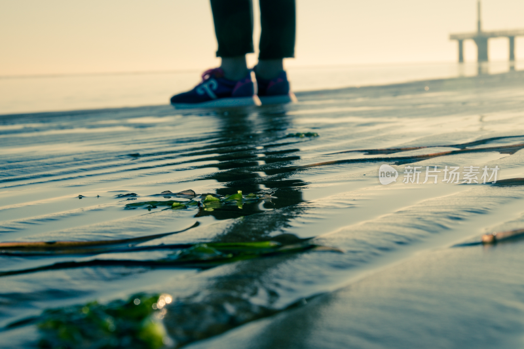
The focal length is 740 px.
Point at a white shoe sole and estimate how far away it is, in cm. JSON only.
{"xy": [221, 103], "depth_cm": 215.9}
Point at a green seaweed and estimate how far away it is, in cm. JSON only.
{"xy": [204, 202], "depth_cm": 96.3}
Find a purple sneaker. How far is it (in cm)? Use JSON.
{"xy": [219, 91], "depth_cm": 215.7}
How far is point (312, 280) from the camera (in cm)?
79.9
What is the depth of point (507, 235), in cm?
84.6
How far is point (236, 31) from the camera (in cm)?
199.1
